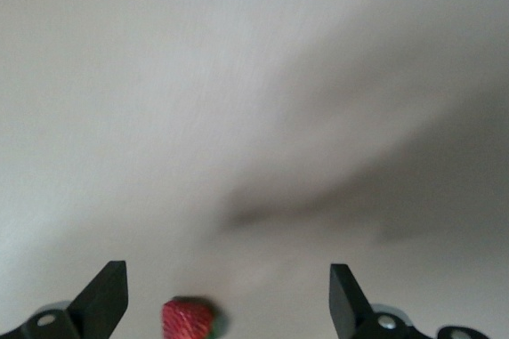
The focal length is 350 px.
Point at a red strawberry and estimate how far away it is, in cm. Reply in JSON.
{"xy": [187, 318], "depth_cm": 22.0}
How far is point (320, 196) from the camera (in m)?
0.191
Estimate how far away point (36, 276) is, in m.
0.251
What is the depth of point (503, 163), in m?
0.167
